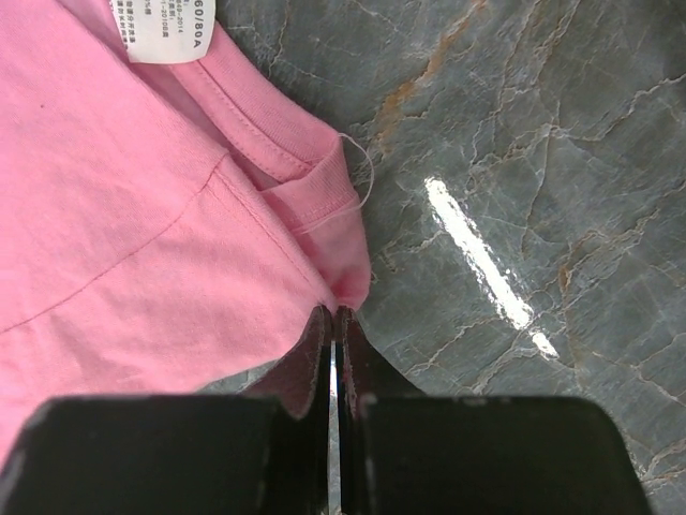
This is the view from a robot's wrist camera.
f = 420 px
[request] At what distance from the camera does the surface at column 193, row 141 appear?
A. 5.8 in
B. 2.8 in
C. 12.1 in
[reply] A.
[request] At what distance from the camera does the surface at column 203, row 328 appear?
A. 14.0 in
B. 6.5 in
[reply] B.
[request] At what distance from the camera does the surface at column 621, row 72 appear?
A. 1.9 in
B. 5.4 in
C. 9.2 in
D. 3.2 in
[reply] B.
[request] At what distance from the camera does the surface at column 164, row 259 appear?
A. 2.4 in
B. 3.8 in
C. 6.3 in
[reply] C.
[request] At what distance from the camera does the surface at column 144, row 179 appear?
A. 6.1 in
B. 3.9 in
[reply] A.
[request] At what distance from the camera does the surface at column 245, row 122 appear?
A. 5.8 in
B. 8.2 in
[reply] A.
